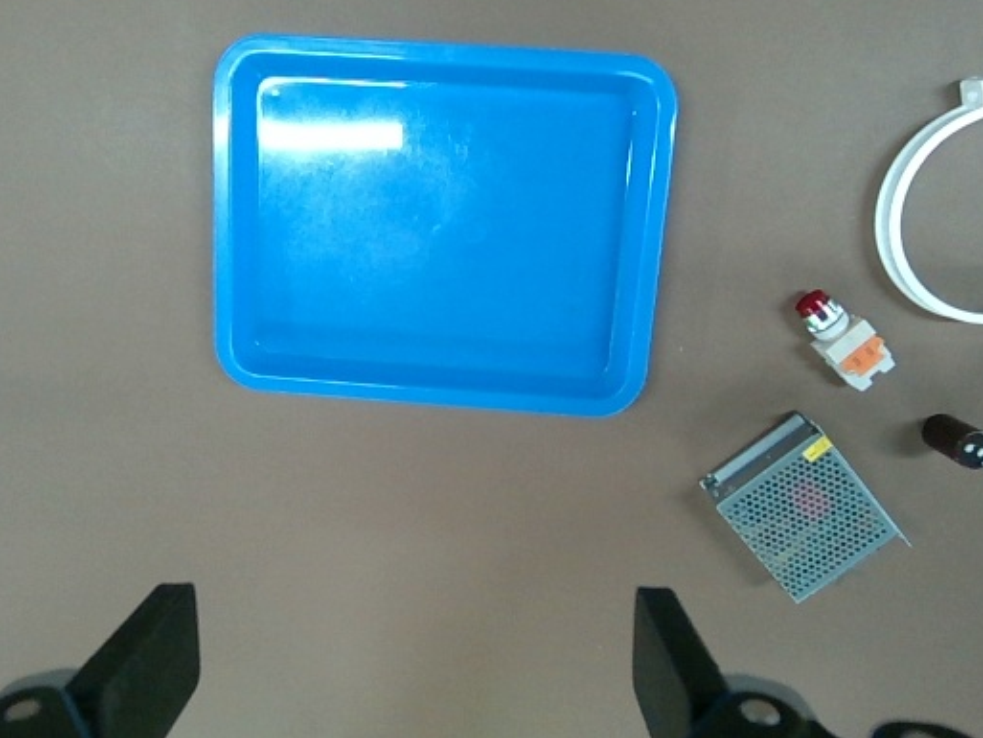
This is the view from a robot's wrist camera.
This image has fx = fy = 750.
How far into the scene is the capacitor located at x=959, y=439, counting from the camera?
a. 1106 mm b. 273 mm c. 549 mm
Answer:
c
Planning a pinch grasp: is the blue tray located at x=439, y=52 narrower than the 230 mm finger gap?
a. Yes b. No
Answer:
b
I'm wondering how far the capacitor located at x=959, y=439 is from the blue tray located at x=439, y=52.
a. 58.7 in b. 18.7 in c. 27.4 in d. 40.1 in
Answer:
b
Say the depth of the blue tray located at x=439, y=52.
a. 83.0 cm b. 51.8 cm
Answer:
b
